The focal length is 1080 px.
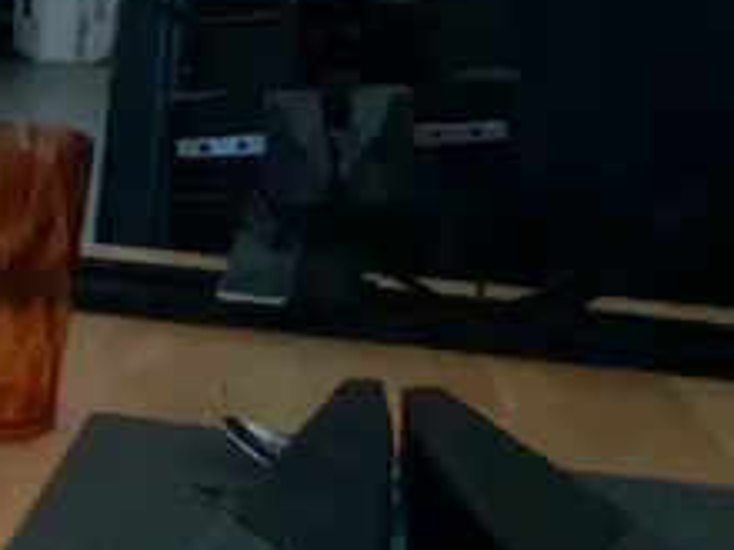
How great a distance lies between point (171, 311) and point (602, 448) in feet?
1.05

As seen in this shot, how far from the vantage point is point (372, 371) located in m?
0.72

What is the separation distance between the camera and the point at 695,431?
0.69m

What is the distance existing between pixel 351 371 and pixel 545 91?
0.45m

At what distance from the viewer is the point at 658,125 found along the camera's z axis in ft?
3.42

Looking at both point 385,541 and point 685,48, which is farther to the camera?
point 685,48

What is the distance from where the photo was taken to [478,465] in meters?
0.09

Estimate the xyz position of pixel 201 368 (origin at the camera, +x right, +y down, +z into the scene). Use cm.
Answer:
(-10.7, 6.0, 69.0)

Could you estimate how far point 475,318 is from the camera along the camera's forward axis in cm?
81.3

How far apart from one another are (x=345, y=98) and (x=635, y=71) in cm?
55.1

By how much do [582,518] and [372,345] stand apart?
2.284ft

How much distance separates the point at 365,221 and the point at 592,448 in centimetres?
22.7

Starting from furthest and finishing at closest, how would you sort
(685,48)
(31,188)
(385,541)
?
(685,48)
(31,188)
(385,541)

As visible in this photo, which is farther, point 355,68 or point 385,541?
point 355,68

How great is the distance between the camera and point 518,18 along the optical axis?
1031 mm

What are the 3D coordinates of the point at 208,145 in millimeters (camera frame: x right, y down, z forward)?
(-86, -70, 574)

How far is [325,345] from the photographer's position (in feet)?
2.50

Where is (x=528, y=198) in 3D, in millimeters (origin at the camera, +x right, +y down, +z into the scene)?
(155, -75, 1061)

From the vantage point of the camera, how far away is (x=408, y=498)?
91mm

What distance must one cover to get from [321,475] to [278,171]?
1.553ft

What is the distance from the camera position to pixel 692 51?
1030mm

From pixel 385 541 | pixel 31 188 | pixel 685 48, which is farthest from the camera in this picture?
pixel 685 48
